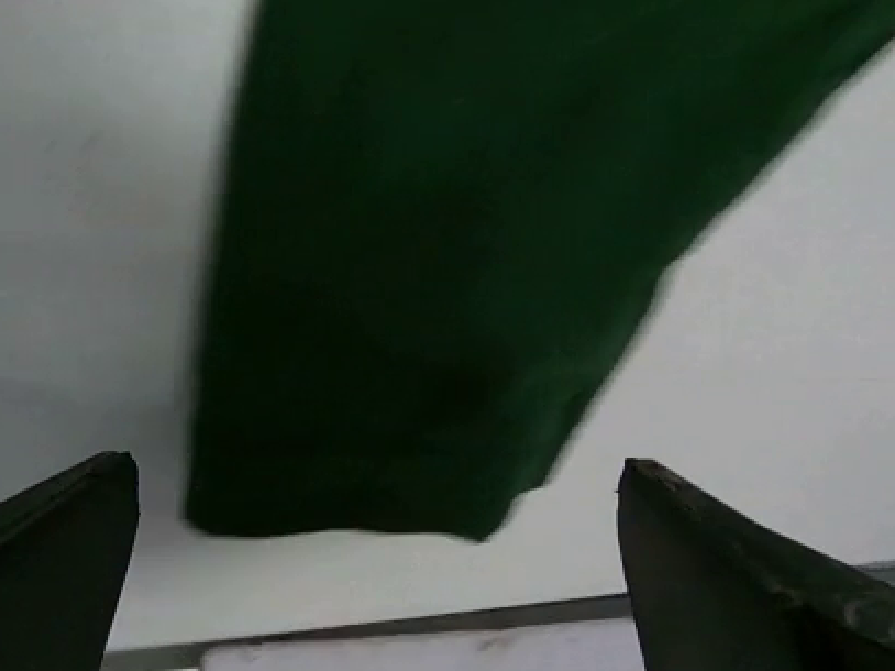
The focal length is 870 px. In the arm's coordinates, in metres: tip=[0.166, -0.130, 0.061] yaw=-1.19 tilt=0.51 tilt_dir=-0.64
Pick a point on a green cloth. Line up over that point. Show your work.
Green cloth: at (531, 56)
Where the gripper would land: (293, 351)
Error right in the picture ≈ 0.048 m
Error up in the picture ≈ 0.056 m
Picture right, in the arm's axes = (cos(yaw), sin(yaw)) = (cos(-1.19), sin(-1.19)) = (0.372, -0.928)
Picture up, in the arm's axes = (-sin(yaw), cos(yaw)) = (0.928, 0.372)
Move = error right * picture right + error up * picture up = 0.048 * (0.372, -0.928) + 0.056 * (0.928, 0.372) = (0.070, -0.024) m
Goal = tip + move = (0.166, -0.130) + (0.070, -0.024) = (0.236, -0.154) m
Distance to move = sqrt(0.070^2 + (-0.024)^2) = 0.074 m
Lined up to begin with (within 0.02 m)? 0.074 >= 0.02, so no
